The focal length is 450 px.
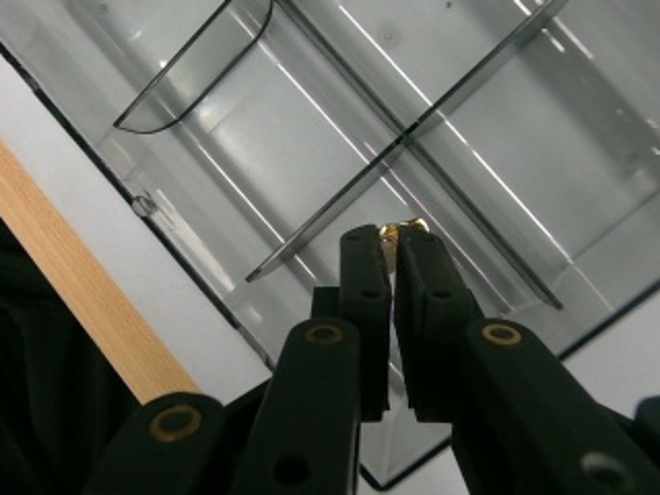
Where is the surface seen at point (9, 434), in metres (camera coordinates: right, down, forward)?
(-0.148, 0.087, 0.213)

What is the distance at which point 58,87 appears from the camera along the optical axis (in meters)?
0.15

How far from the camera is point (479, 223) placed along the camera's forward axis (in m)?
0.13

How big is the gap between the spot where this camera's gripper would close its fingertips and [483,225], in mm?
42

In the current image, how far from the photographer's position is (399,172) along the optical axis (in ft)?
0.45

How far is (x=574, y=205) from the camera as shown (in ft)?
0.42

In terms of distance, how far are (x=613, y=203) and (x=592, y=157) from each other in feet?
0.05

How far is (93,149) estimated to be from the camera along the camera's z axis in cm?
11.3

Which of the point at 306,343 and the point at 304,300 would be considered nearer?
the point at 306,343

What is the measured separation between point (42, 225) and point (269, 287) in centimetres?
10.1

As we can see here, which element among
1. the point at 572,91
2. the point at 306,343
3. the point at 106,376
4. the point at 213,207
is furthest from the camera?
the point at 106,376

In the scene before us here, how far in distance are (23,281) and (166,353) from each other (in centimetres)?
9.9

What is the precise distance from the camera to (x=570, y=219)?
129mm

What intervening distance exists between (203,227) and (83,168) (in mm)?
47

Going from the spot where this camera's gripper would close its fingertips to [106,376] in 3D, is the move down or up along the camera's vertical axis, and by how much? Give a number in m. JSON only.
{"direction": "down", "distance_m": 0.056}

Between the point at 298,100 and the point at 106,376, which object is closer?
the point at 298,100

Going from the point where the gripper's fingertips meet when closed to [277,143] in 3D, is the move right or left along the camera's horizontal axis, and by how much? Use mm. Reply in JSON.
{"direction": "left", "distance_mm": 30}

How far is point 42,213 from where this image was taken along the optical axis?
0.18 metres

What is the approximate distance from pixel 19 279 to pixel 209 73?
0.15 m

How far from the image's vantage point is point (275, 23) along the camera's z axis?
0.455 feet

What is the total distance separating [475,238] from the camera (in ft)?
0.44

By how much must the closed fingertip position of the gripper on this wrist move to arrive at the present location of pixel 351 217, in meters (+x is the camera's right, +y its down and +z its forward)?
(-0.007, -0.016, 0.029)

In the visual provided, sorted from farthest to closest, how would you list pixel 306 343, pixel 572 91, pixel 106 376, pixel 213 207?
pixel 106 376 > pixel 213 207 > pixel 572 91 > pixel 306 343

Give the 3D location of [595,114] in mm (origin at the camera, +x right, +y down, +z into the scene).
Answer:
(76, -38, 125)

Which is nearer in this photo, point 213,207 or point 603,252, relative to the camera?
point 603,252

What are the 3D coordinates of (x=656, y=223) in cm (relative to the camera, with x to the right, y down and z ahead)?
(9.5, -0.7, 12.5)
